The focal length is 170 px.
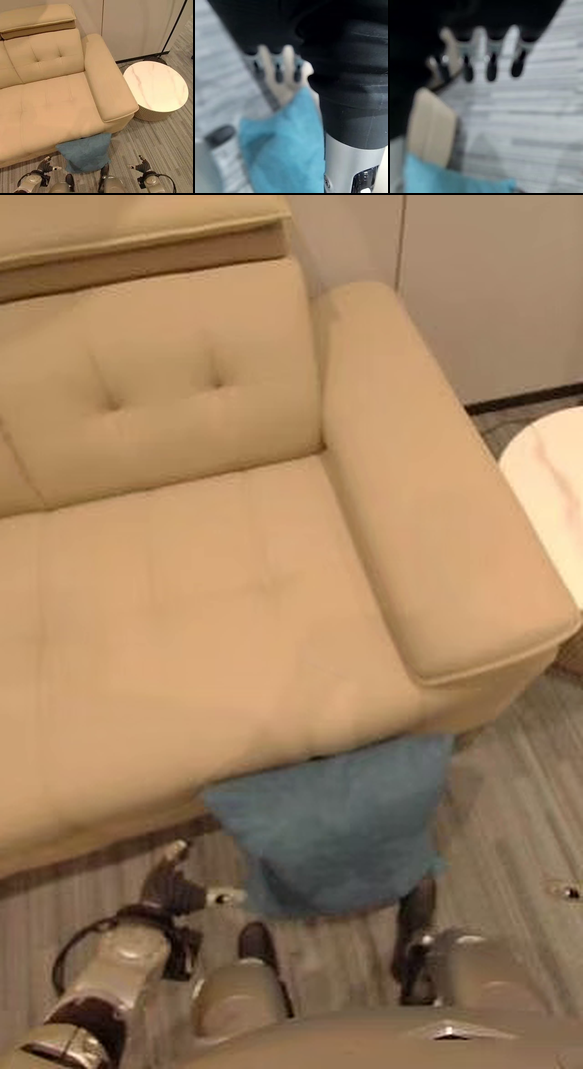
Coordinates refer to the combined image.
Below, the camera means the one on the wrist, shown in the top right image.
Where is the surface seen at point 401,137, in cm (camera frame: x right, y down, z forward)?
(-4.0, 1.9, 7.8)

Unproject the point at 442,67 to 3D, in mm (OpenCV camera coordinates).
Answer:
(-40, -26, 155)

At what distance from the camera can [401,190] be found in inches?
4.52

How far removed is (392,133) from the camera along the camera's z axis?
74 mm

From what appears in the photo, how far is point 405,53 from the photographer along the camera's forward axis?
0.204 feet

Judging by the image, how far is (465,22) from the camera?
0.274 ft

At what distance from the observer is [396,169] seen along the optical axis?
3.54 inches

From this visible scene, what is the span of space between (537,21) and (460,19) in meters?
0.036

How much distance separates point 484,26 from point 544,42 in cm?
68.3

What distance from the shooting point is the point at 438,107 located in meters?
0.512

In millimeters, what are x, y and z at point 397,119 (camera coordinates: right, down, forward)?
(-39, 10, 72)

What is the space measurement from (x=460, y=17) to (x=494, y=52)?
2.72 inches

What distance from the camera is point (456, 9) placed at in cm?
6.2

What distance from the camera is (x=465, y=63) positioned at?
15.1 cm

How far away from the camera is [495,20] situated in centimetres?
8.0

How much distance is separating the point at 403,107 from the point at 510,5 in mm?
62

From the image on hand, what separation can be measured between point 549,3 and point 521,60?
6.7cm
